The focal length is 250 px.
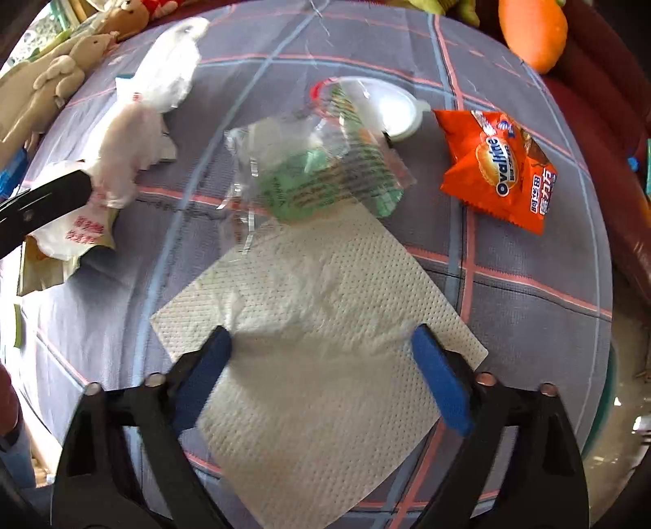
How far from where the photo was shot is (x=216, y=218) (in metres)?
0.13

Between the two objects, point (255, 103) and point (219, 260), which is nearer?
point (219, 260)

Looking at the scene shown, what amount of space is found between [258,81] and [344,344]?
197 mm

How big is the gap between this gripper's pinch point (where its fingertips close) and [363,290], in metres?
0.03

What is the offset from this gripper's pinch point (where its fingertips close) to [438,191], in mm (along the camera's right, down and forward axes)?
(66, -77, 1)

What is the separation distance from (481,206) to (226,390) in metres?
0.16

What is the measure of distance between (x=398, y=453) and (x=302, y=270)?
105mm

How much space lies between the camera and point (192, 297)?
115 mm

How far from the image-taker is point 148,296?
116 mm

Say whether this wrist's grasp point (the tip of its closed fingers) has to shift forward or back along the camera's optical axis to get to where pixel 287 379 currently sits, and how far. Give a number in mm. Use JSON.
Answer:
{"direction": "back", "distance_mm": 25}

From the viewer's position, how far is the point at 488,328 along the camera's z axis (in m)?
0.11

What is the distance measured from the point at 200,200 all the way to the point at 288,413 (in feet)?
0.40

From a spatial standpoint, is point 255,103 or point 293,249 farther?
point 255,103

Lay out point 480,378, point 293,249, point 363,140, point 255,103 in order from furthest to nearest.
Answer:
point 255,103 > point 293,249 > point 363,140 > point 480,378

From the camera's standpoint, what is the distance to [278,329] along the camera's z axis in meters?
0.11

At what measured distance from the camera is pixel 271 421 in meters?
0.10

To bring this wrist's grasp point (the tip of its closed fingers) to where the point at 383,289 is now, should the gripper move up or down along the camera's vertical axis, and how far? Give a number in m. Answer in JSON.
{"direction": "up", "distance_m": 0.024}

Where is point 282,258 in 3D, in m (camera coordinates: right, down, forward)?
(-0.019, -0.002, 0.119)

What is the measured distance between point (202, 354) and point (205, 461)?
76mm

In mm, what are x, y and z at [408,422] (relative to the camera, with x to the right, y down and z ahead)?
(42, 77, 97)

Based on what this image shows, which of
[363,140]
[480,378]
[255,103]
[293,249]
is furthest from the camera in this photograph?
[255,103]

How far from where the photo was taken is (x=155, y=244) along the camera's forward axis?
124 mm

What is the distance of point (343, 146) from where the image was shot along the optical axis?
98 millimetres

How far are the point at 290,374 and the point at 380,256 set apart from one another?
0.229 ft

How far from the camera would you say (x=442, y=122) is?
0.12 metres

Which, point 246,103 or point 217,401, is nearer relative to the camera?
point 217,401

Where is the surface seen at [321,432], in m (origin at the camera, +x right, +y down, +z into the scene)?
(0.000, 0.079, 0.097)
